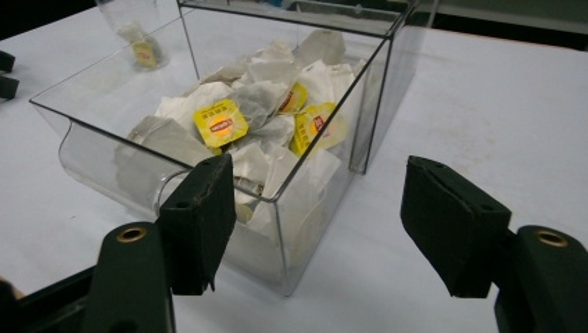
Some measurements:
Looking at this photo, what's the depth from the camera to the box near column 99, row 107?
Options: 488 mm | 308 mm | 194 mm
194 mm
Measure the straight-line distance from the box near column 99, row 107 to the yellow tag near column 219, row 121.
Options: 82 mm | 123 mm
82 mm
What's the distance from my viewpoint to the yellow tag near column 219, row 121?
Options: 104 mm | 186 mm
186 mm
